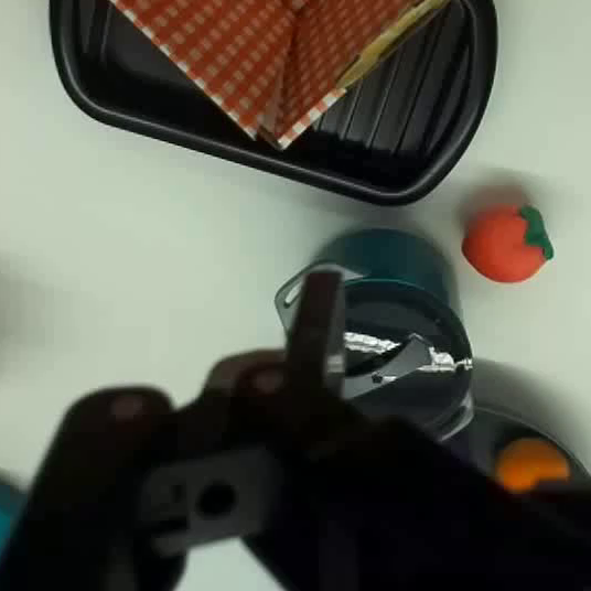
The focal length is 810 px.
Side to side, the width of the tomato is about 5.4 centimeters.
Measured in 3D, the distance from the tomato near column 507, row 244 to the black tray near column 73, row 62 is 28.4 centimeters.
